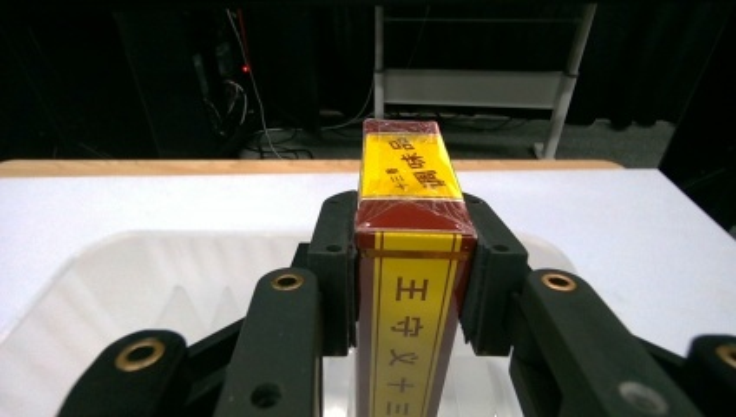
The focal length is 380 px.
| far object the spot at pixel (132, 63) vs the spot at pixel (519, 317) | the spot at pixel (132, 63) |
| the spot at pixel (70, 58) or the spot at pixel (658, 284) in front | the spot at pixel (658, 284) |
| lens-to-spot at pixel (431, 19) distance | 1.52 m |
